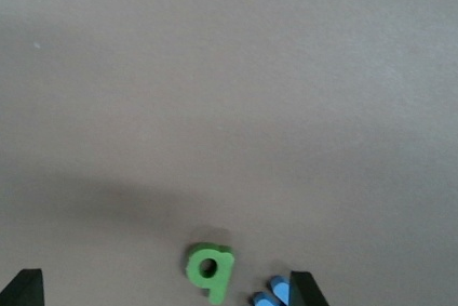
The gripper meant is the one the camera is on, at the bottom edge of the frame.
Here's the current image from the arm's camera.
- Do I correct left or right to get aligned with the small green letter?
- right
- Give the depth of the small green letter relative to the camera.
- 23.0 cm
